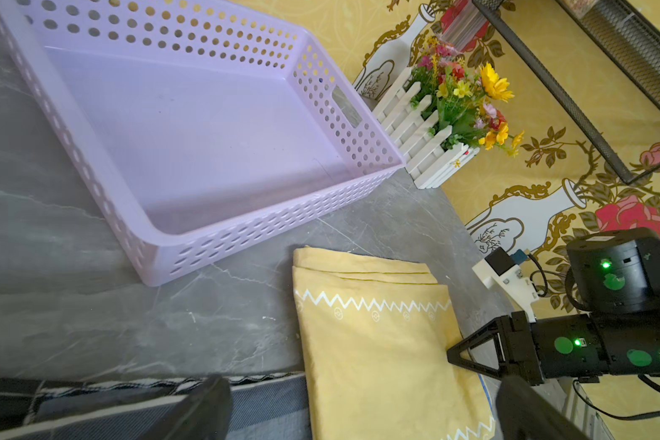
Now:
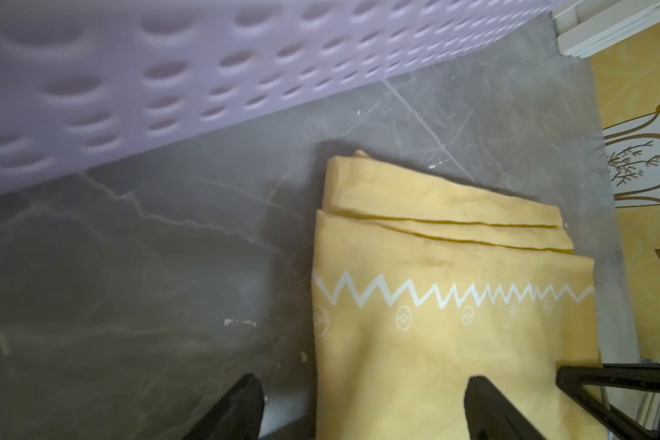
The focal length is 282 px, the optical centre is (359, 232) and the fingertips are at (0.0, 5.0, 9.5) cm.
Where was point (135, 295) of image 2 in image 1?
[230, 305]
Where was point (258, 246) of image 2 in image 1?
[273, 288]
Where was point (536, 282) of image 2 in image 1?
[419, 301]
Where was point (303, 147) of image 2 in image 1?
[286, 248]
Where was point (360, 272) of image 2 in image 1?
[313, 289]
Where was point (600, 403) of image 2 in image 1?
[470, 360]
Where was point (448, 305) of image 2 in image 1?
[361, 308]
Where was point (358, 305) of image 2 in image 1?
[315, 304]
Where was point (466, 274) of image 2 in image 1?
[368, 293]
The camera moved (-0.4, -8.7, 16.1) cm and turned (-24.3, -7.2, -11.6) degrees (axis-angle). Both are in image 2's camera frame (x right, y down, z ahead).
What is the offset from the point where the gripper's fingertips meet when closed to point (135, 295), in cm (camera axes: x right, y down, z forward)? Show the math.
In image 1: (230, 305)
Lens distortion: small
Without the rotation = (230, 305) rotated by (24.3, 7.2, 11.6) degrees = (271, 161)
Parallax in x = 271 - 135 = 136 px
Pixels from centre = 271 - 359 = -88 px
Depth = (focal length * move right - pixels from centre * move ahead) / parallax = (282 * (-0.4) - (-88) * 16.1) / 136 = (-112.8 - (-1416.8)) / 136 = 1304 / 136 = 9.6 cm
Right of the camera: about -7.7 cm
Down from the camera: about 2.0 cm
Offset = (right, down, depth) - fingertips = (-7.7, 2.0, 9.6) - (0.0, 5.0, 9.5) = (-7.7, -3.0, 0.1) cm
Between the fingers? no
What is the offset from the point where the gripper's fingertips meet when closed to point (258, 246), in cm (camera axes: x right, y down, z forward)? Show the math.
In image 1: (273, 288)
Lens distortion: small
Without the rotation = (273, 288) rotated by (24.3, 7.2, 11.6) degrees = (312, 152)
Parallax in y = 152 - 246 = -94 px
Pixels from centre = 152 - 232 = -80 px
Depth = (focal length * move down - pixels from centre * move ahead) / parallax = (282 * (-8.7) - (-80) * 16.1) / (-94) = (-2453.4 - (-1288)) / (-94) = -1165.4 / (-94) = 12.4 cm
Right of the camera = (x - centre x) * depth / focal length = (258 - 359) * 12.4 / 282 = -4.4 cm
Down from the camera = (y - centre y) * depth / focal length = (246 - 232) * 12.4 / 282 = 0.6 cm
Offset = (right, down, depth) - fingertips = (-4.4, 0.6, 12.4) - (0.0, 5.0, 9.5) = (-4.4, -4.4, 2.9) cm
Between the fingers? no
